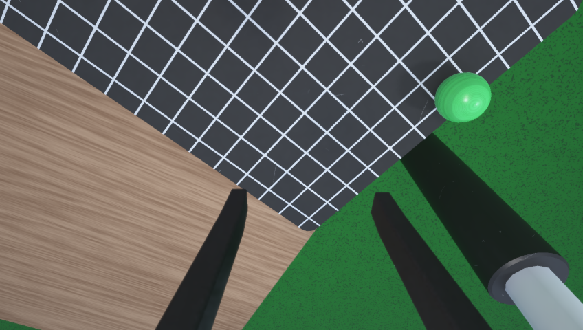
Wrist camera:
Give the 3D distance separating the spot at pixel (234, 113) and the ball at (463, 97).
Just about 18.6 cm.

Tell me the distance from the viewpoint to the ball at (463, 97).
About 22.6 cm from the camera.

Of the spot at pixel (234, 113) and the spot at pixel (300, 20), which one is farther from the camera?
It's the spot at pixel (234, 113).

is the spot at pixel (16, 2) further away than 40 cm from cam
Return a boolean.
false

